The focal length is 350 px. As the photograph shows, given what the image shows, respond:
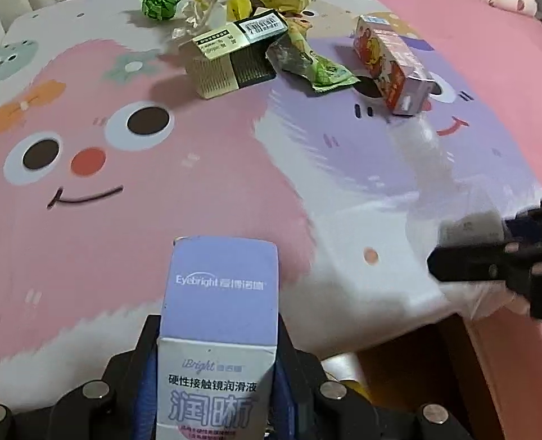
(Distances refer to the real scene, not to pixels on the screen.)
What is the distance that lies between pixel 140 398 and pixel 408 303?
222 mm

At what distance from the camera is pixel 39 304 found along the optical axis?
20.9 cm

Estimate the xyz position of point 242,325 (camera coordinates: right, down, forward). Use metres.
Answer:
(-0.008, 0.029, 0.093)

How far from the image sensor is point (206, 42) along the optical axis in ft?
0.89

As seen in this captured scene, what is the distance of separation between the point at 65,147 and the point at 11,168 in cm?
6.2

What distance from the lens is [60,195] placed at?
25.7cm

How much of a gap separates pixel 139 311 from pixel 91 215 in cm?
9.2

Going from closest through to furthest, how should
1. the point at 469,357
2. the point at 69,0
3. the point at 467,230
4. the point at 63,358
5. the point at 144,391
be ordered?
the point at 144,391, the point at 467,230, the point at 63,358, the point at 69,0, the point at 469,357

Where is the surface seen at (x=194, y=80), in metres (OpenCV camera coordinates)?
(-0.071, -0.140, 0.320)

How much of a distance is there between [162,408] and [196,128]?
26.4 cm

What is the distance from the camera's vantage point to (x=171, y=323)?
0.298 feet

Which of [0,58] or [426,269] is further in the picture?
[0,58]

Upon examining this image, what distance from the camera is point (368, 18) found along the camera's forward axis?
14.51 inches

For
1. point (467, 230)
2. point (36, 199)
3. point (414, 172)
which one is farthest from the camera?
point (414, 172)

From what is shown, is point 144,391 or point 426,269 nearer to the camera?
point 144,391

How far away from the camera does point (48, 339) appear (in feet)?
0.65

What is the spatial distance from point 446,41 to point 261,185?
2.778 feet

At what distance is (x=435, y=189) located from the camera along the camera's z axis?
0.997 feet

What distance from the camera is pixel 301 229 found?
0.27 metres

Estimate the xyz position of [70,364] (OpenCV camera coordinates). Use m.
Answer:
(-0.134, 0.099, 0.193)

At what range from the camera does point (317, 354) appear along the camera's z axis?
0.23 m

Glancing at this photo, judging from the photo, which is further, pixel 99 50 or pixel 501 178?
pixel 99 50

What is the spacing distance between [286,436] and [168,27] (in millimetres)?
481
